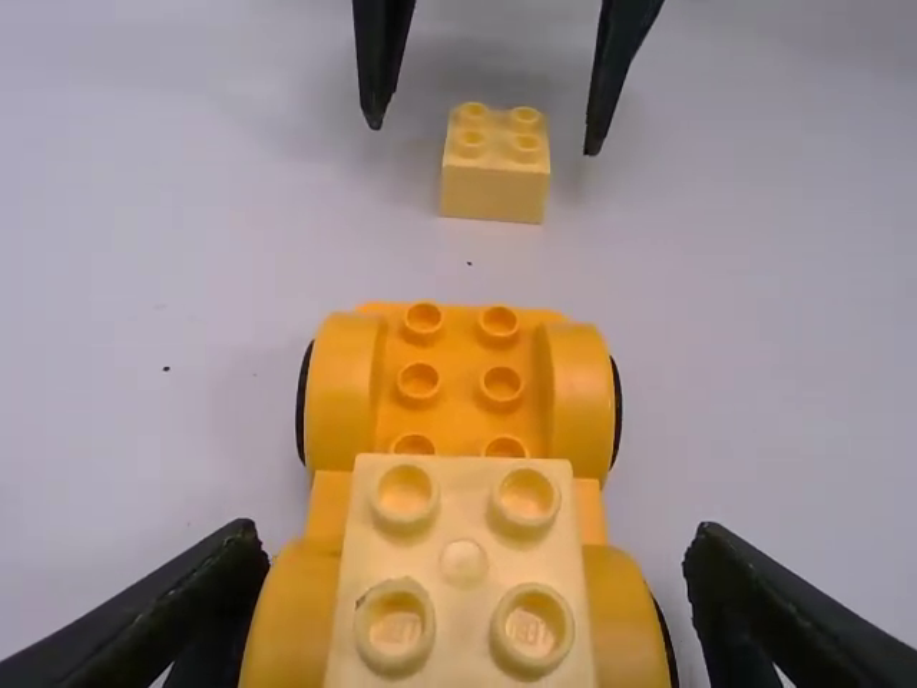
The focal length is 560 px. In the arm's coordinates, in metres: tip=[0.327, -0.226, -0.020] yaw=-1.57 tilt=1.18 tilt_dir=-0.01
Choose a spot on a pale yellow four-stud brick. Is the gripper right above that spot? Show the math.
Pale yellow four-stud brick: at (462, 566)
Spot straight below the gripper: (473, 552)
Error right in the picture ≈ -0.001 m
Error up in the picture ≈ -0.010 m
Picture right, in the arm's axes = (cos(yaw), sin(yaw)) = (cos(-1.57), sin(-1.57)) = (0.001, -1.000)
Picture up, in the arm's axes = (-sin(yaw), cos(yaw)) = (1.000, 0.001)
Move = error right × picture right + error up × picture up = -0.001 × (0.001, -1.000) + (-0.010) × (1.000, 0.001) = (-0.010, 0.001) m
Target = tip + move = (0.327, -0.226) + (-0.010, 0.001) = (0.317, -0.225) m
Distance to move = √((-0.010)² + 0.001²) = 0.010 m
Lined up (within 0.02 m)? 0.010 < 0.02, so yes
